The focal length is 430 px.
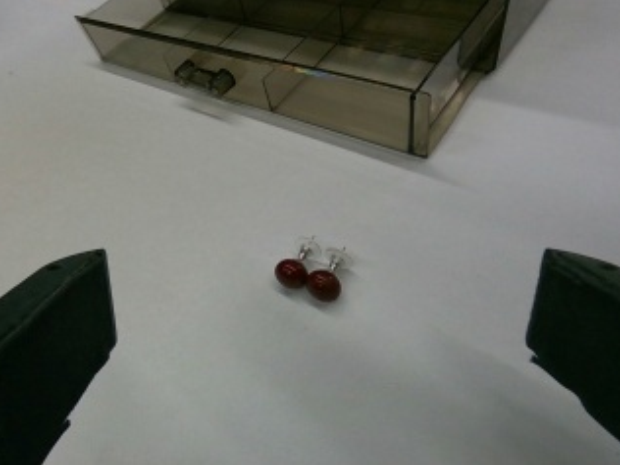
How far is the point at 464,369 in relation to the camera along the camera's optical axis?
12.1 centimetres

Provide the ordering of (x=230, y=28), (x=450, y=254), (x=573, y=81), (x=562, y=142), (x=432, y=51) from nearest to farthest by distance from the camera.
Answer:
1. (x=450, y=254)
2. (x=562, y=142)
3. (x=573, y=81)
4. (x=432, y=51)
5. (x=230, y=28)

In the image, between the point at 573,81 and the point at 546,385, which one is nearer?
the point at 546,385

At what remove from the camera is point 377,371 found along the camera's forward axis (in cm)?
12.4

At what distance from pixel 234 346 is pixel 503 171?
11.6 centimetres

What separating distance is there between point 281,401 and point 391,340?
0.121ft

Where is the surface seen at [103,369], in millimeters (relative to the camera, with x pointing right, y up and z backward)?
(-68, -45, -135)

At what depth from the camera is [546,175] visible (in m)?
0.160

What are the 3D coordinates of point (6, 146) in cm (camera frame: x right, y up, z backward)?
(-17.3, 4.9, -23.0)

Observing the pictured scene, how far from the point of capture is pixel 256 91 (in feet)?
0.660

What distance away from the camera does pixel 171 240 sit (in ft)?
0.549

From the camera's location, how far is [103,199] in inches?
7.42

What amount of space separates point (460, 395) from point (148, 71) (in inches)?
9.34

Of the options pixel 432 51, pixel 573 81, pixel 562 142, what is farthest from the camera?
pixel 432 51

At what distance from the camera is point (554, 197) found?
15.4 cm

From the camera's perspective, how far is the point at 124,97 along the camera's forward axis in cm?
24.2

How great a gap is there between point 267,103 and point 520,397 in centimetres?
15.8

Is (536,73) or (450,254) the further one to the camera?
(536,73)

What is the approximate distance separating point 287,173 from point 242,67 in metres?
0.057

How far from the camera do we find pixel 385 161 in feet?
0.579

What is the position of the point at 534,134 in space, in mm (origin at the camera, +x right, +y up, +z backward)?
(88, 39, -174)

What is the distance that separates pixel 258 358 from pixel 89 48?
0.898ft

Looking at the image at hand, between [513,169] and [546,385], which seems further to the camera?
[513,169]
